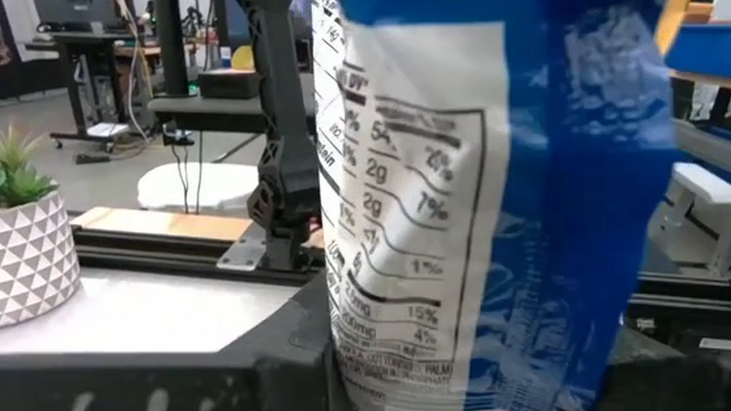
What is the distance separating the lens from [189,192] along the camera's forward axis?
4.304ft

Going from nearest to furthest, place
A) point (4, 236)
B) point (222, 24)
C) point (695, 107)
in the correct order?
point (4, 236) → point (222, 24) → point (695, 107)

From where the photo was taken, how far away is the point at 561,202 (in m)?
0.05

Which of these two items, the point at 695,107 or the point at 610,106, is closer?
the point at 610,106

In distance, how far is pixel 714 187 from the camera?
1.09 metres

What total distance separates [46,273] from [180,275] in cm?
13.8

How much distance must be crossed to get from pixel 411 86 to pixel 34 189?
0.54 m

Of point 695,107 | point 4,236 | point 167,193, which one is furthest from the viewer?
point 695,107

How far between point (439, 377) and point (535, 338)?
0.02 metres

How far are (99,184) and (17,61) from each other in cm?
226.0

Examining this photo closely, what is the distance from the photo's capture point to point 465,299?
2.36 inches

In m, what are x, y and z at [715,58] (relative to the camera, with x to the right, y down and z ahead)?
(1.770, -0.745, 2.045)

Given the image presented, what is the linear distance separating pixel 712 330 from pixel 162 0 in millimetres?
1074

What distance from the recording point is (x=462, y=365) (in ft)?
0.21

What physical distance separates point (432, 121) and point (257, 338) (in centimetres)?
4.0

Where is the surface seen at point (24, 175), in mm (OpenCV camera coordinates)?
(-362, -32, 456)

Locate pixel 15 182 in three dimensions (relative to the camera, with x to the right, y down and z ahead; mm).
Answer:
(-362, -24, 445)

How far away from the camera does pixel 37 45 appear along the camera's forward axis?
3.77m

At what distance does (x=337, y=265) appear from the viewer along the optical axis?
0.07m

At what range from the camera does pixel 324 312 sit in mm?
72

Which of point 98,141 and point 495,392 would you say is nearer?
point 495,392

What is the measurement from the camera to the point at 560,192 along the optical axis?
0.169 ft

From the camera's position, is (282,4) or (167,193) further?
(167,193)
